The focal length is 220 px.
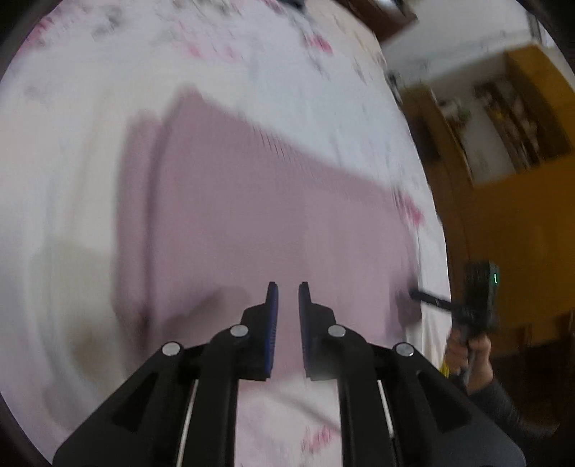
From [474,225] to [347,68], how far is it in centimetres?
148.1

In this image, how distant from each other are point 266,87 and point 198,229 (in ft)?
0.814

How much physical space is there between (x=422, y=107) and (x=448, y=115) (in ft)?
0.910

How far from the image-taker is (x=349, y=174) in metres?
0.355

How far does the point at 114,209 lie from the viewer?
121 millimetres

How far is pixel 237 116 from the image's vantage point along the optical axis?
0.743 ft

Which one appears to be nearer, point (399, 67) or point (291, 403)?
point (291, 403)

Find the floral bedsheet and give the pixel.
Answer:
(71, 150)

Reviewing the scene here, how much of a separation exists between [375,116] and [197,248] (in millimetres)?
631

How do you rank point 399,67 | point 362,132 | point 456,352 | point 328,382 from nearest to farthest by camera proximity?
point 328,382 → point 456,352 → point 362,132 → point 399,67

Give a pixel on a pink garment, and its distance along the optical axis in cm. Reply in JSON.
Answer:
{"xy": [273, 201], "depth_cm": 22.9}

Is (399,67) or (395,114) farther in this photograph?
(399,67)

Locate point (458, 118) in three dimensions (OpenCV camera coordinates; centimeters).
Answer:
(192.1, -134.7, 166.0)

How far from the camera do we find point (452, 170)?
4.553 feet

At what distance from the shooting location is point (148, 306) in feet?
0.411

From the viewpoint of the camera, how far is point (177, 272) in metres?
0.147

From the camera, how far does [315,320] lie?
90 mm

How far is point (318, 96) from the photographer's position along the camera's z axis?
1.221ft

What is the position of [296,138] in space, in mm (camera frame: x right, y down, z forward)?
(12, -139, 288)
